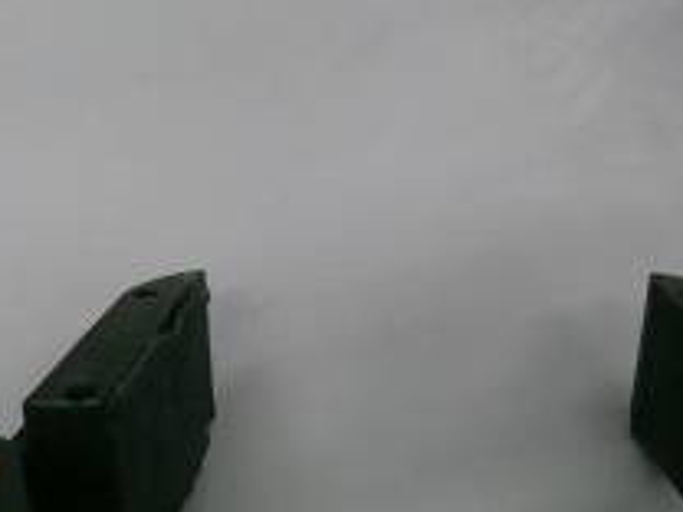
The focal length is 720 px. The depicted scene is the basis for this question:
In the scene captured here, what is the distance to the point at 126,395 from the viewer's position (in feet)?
0.217

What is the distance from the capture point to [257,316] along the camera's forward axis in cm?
11.7

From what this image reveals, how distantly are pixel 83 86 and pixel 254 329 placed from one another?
67 millimetres

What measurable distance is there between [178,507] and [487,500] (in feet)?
0.147

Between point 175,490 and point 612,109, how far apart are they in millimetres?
107

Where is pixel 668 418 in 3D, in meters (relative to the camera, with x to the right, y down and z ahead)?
(0.040, 0.020, 0.084)

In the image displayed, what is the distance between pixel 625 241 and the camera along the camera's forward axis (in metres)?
0.122

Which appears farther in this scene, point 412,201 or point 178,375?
point 412,201

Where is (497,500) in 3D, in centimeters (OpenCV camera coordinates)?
(2.2, 3.5, 10.0)

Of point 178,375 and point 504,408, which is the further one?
point 504,408

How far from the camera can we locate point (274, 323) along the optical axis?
0.381 feet

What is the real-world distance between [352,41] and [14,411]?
0.314ft

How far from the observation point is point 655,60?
0.475 ft

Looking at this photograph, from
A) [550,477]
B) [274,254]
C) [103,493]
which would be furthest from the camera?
[274,254]

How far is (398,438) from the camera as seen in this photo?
0.105m

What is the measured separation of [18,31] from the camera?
0.155m

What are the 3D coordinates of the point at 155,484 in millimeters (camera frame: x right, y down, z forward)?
(-19, 24, 73)

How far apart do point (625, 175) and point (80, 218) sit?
9.9 centimetres

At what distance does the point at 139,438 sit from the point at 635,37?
0.425 feet

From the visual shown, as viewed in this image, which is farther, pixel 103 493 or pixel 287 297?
pixel 287 297

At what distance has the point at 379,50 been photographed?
0.149 metres

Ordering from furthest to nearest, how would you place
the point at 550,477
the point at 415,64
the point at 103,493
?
the point at 415,64, the point at 550,477, the point at 103,493

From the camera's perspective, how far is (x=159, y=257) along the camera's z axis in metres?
0.124
